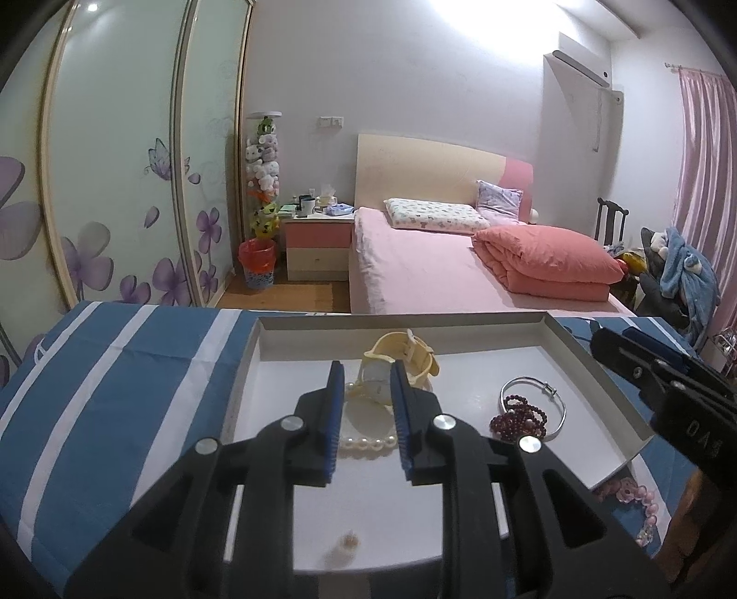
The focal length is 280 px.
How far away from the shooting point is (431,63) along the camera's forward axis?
1.517 m

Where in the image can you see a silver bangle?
(555,394)

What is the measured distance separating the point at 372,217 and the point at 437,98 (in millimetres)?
1089

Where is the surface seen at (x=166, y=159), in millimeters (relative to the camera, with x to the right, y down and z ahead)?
(-915, -644, 924)

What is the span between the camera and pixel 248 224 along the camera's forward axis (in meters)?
1.937

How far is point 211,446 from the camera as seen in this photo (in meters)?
0.059

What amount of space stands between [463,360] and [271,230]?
1843 mm

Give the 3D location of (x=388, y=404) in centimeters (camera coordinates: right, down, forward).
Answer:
(1.6, 8.0, 20.6)

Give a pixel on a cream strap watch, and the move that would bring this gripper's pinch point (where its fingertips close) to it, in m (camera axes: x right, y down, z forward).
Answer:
(406, 350), offset (0.034, 0.009, 0.115)

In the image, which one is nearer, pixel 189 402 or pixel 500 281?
pixel 189 402

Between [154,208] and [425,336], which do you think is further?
[154,208]

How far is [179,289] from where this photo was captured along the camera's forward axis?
3.944 ft

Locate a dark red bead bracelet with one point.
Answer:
(518,417)

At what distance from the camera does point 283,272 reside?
2008mm

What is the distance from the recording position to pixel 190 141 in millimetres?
1064

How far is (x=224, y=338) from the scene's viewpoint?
26.5 centimetres

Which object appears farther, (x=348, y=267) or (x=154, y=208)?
(x=348, y=267)

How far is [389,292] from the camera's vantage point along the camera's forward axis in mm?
1008

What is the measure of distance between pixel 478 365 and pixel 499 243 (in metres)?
1.112

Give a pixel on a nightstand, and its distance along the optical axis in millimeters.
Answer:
(318, 244), 1818 millimeters

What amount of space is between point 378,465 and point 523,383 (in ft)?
0.530

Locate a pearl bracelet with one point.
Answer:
(369, 445)

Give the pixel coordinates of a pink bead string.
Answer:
(652, 508)
